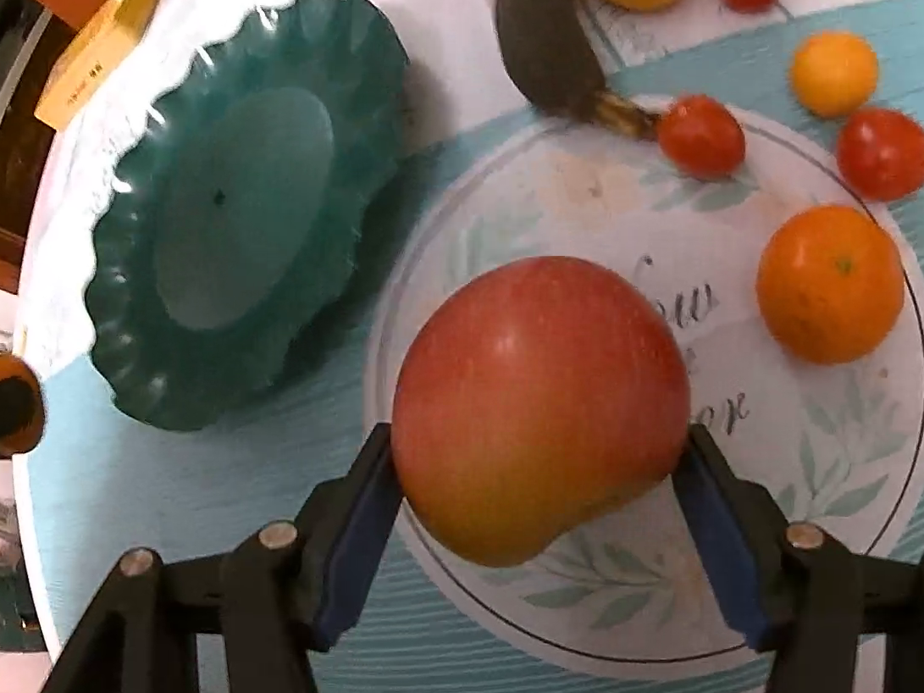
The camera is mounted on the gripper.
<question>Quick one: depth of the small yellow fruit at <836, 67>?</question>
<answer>It's about 0.144 metres away.</answer>
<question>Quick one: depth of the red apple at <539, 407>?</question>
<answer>It's about 0.081 metres away.</answer>
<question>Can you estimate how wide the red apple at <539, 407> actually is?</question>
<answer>roughly 0.058 metres</answer>
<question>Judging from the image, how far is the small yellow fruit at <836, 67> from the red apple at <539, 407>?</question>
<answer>It's about 0.153 metres.</answer>
